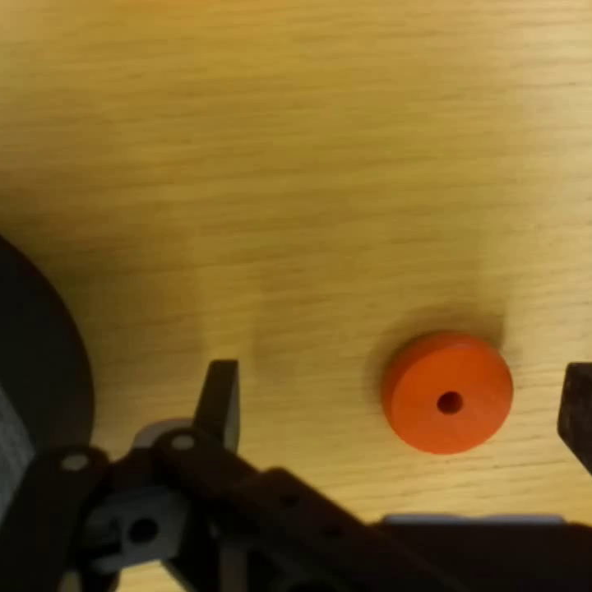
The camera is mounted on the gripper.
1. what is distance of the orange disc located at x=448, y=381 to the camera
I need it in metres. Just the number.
0.171
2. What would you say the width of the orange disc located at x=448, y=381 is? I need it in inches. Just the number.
1.5
